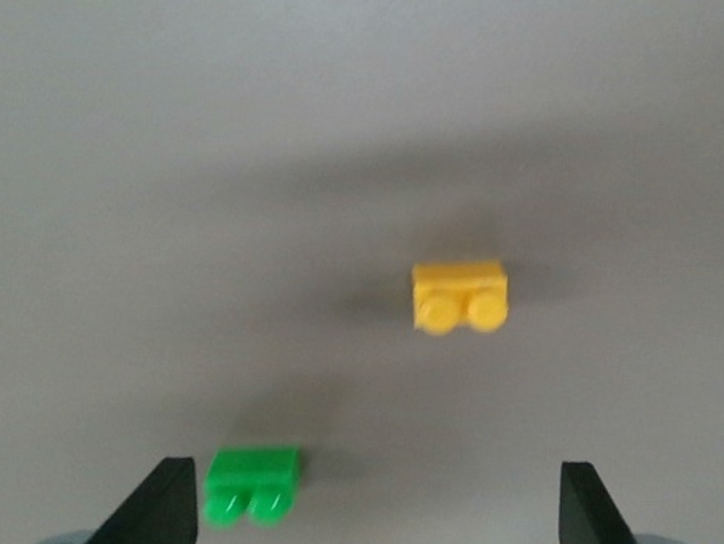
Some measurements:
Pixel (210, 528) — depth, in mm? Around 525 mm.
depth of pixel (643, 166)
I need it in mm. Looks like 411 mm.
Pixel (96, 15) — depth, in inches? That's 15.3 in.
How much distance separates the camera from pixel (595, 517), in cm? Close to 12.1 cm.
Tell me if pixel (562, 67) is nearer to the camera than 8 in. no
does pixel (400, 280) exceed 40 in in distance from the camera no
